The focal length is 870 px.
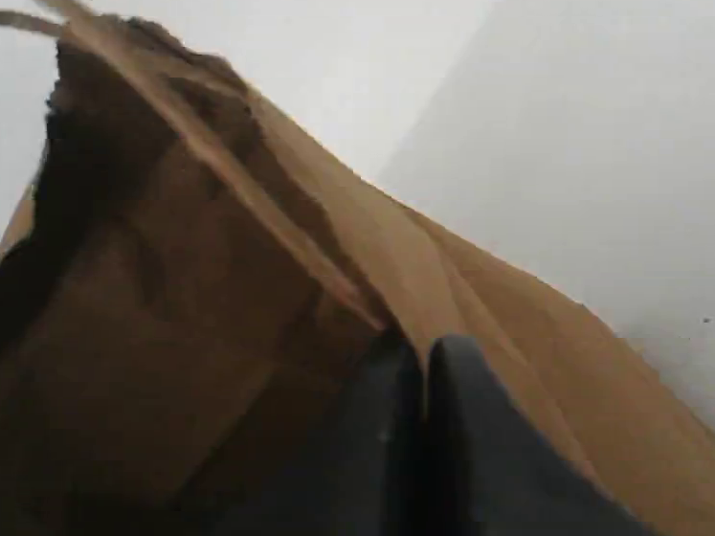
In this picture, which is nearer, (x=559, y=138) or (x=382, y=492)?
(x=382, y=492)

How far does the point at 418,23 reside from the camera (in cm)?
50.8

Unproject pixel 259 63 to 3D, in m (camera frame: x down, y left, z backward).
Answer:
(-0.139, 0.066, -0.588)

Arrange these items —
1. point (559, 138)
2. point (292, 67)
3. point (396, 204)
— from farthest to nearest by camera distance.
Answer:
point (292, 67)
point (396, 204)
point (559, 138)

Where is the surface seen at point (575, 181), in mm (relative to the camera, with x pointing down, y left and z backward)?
(-43, -108, -422)

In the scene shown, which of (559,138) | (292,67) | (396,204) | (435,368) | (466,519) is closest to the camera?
(466,519)

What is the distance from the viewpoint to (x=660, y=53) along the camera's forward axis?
40.7cm

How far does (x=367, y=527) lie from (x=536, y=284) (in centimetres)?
35.9

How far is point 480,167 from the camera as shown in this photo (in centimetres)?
45.9

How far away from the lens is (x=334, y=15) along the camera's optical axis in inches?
21.80

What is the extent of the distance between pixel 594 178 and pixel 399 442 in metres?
0.350

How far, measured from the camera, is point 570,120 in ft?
1.414

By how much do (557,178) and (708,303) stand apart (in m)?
0.098

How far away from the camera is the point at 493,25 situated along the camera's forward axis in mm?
474

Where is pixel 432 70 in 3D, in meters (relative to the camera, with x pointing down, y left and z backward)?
(-0.114, -0.043, -0.494)

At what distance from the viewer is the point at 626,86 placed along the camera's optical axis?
0.416 meters

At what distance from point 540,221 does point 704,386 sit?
112 mm

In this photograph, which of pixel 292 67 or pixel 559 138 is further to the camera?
pixel 292 67

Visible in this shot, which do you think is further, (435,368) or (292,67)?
(292,67)

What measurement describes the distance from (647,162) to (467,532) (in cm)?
35.9

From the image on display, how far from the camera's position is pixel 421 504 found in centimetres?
10.9

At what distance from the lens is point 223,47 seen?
24.31 inches
